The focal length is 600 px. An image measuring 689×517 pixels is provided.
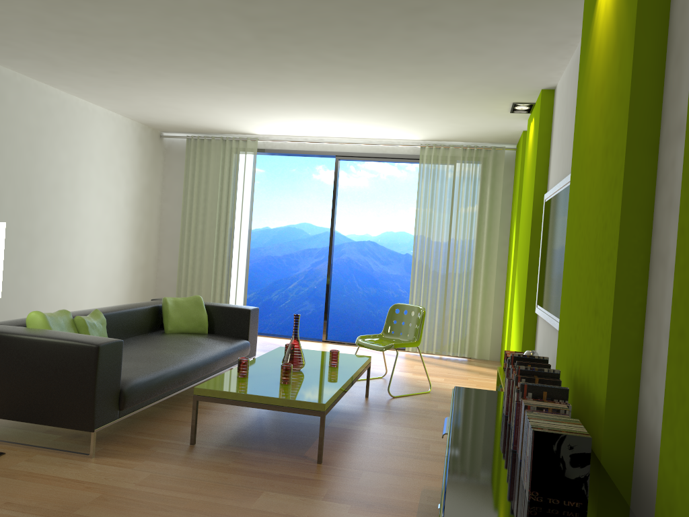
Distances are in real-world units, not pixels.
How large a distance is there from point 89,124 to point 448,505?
6244 mm

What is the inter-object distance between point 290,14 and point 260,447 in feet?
8.65

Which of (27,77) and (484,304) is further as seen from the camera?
(484,304)

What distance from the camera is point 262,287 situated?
13.7 m

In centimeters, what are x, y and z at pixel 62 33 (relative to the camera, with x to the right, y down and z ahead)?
(-203, -162, 430)

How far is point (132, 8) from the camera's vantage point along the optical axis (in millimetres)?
3726

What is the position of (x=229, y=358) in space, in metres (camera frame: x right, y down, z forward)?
(-0.96, 0.83, 4.94)

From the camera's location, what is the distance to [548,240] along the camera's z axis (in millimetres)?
4248

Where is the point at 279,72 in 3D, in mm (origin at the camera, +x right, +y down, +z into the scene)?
(-531, -1521, 4878)

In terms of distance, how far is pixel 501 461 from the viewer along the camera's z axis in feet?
6.37

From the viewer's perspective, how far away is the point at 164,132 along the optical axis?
26.7 ft

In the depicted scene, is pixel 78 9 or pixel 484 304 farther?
pixel 484 304

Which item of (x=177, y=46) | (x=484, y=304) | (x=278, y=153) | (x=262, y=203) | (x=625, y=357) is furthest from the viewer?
(x=262, y=203)

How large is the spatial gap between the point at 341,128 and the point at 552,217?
3.39 metres

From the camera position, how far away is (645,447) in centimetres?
188

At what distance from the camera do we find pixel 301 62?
4.59 metres

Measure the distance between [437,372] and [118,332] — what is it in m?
3.25

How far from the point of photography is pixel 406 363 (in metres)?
6.74

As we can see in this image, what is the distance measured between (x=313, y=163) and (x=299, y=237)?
1.75 meters

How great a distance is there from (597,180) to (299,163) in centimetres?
1179

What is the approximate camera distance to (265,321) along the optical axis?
13.8 meters

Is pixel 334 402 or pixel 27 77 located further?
pixel 27 77

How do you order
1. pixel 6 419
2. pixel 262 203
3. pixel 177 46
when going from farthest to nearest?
pixel 262 203, pixel 177 46, pixel 6 419
